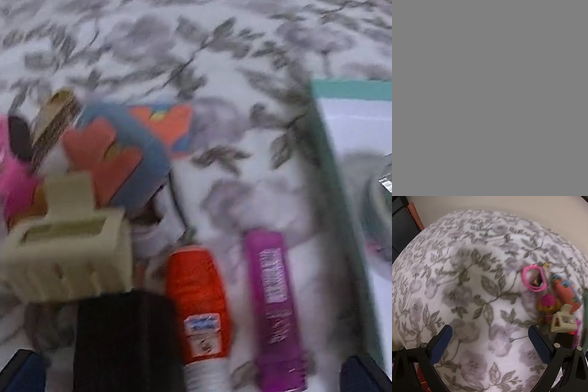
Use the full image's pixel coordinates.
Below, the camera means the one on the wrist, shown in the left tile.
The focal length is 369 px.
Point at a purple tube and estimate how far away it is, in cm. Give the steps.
Pixel: (275, 310)
Edges: (253, 314), (296, 310)
Size in the image = √((296 − 253)² + (314 − 310)²) = 43 px
Actual size ≈ 2.0 cm
Distance from the camera = focal length × actual size / size in the image = 369 × 2.0 / 43 = 17.2 cm
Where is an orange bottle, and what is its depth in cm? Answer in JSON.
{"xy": [200, 327], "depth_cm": 15.1}
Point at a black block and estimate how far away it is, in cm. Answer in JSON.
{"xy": [129, 356], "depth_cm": 12.9}
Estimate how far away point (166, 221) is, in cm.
19.8
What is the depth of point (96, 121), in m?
0.180
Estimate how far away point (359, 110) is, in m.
0.218
